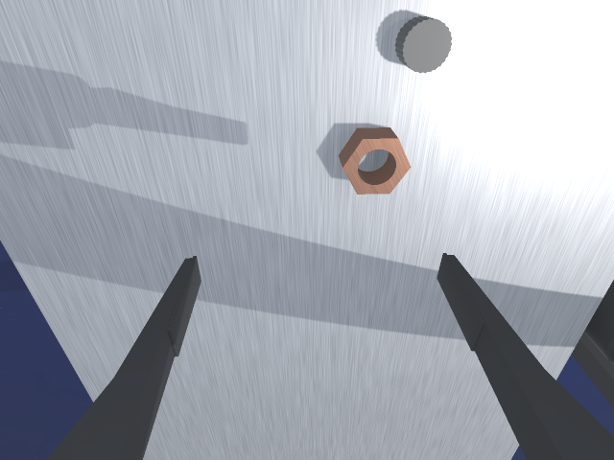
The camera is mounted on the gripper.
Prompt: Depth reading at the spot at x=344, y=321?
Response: 352 millimetres.

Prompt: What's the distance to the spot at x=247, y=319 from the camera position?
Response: 341 millimetres.

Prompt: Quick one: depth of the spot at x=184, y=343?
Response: 353 millimetres.

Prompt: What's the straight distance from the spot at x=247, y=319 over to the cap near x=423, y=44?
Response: 253 millimetres.

